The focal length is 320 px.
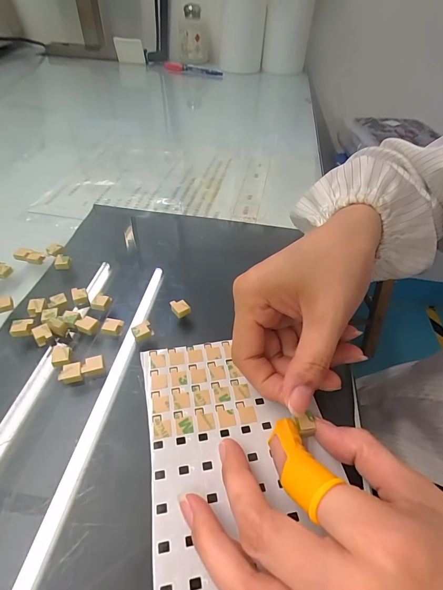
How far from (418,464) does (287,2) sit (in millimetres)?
880

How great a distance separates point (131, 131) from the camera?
85.3 centimetres

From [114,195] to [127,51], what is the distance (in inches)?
20.24

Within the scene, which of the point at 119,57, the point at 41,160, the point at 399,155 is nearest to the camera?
the point at 399,155

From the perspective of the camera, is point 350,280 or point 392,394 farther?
point 392,394

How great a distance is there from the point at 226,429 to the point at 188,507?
0.149 feet

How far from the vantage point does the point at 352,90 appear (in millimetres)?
916

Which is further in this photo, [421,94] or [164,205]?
[421,94]

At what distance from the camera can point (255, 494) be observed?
5.22 inches

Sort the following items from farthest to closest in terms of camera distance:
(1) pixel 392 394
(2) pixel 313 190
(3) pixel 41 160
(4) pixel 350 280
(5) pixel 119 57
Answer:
1. (3) pixel 41 160
2. (5) pixel 119 57
3. (1) pixel 392 394
4. (2) pixel 313 190
5. (4) pixel 350 280

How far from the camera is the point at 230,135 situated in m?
0.931

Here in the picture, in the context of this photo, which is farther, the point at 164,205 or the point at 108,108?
the point at 108,108

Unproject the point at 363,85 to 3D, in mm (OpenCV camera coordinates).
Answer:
(401, -591, 912)

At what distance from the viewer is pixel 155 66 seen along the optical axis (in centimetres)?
70.0

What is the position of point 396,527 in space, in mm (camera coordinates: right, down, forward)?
(57, 76, 106)

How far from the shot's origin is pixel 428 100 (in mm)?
956

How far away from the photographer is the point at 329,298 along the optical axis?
0.168m

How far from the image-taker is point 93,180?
0.372 meters

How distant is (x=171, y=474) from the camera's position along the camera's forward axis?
6.36 inches

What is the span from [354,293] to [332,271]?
0.053 feet

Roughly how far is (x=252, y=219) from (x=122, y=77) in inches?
24.07

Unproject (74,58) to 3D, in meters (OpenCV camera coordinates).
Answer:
(-0.320, -0.515, 0.703)

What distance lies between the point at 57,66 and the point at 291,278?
84.1 cm
